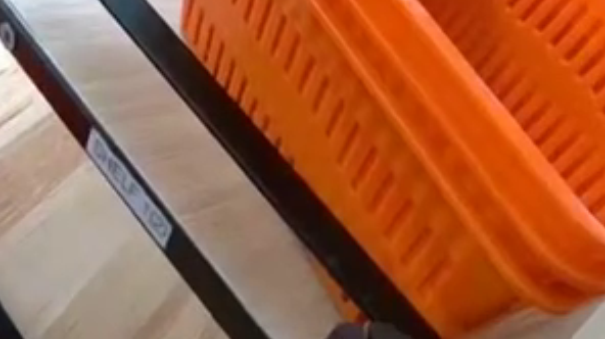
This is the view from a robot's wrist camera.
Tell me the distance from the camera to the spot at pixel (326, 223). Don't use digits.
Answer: Five inches
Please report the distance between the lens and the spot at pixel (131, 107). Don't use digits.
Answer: Seven inches
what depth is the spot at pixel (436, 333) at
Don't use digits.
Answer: Five inches
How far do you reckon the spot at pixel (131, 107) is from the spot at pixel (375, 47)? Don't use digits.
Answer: Three inches
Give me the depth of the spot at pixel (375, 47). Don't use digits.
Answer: Five inches
